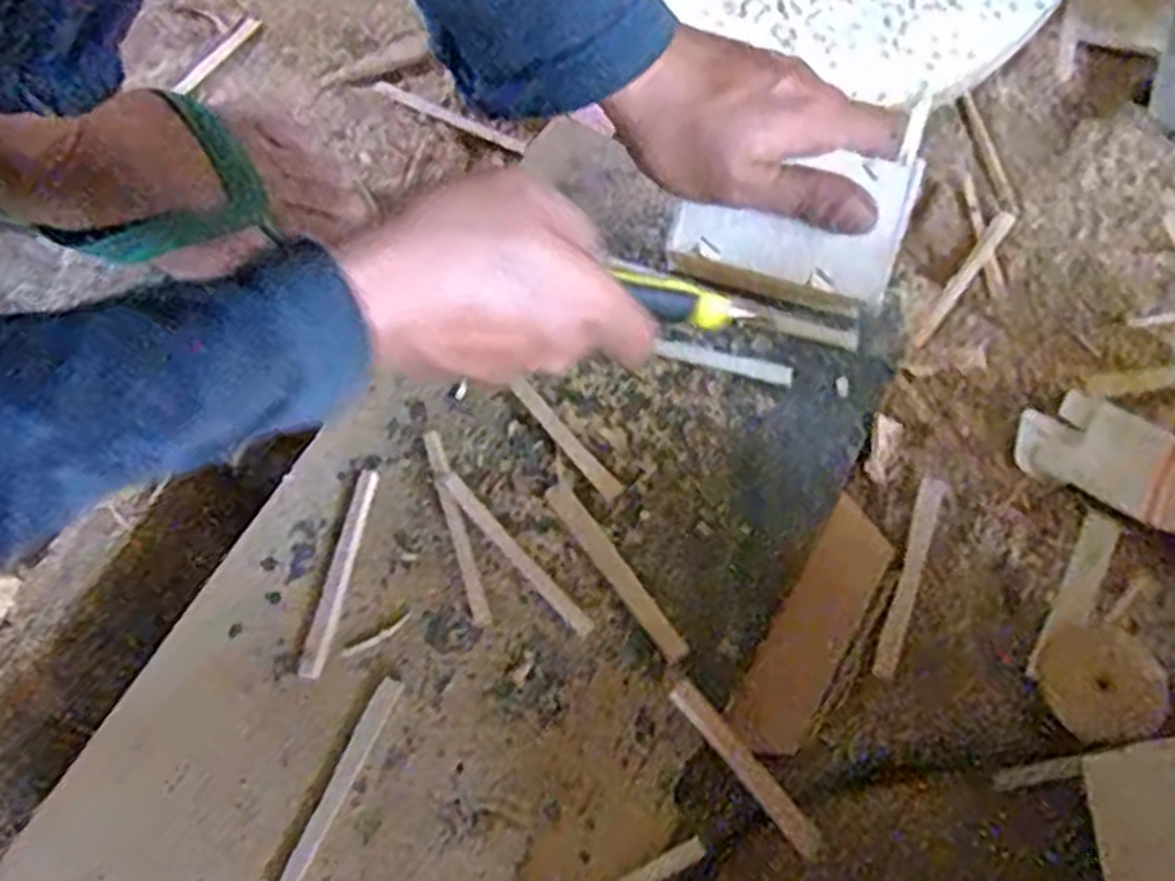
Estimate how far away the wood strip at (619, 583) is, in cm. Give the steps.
Edge pixels: (551, 486), (682, 658)
Real size ≈ 9.3 cm
Apparent size = √((682 − 551)² + (658 − 486)²) = 216 px
Focal length ≈ 960 px
Distance from the camera = focal length × real size ÷ apparent size = 960 × 9.3 ÷ 216 = 41.3 cm
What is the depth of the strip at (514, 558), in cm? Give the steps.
Edge pixels: (445, 476), (589, 634)
Real size ≈ 9.2 cm
Apparent size = √((589 − 445)² + (634 − 476)²) = 214 px
Distance from the camera = focal length × real size ÷ apparent size = 960 × 9.2 ÷ 214 = 41.3 cm
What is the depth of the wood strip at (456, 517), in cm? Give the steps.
Edge pixels: (429, 431), (484, 627)
Real size ≈ 8.8 cm
Apparent size = √((484 − 429)² + (627 − 431)²) = 204 px
Distance from the camera = focal length × real size ÷ apparent size = 960 × 8.8 ÷ 204 = 41.4 cm
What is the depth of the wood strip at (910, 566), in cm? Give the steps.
Edge pixels: (936, 478), (879, 679)
Real size ≈ 9.1 cm
Apparent size = √((936 − 879)² + (679 − 478)²) = 209 px
Distance from the camera = focal length × real size ÷ apparent size = 960 × 9.1 ÷ 209 = 41.8 cm
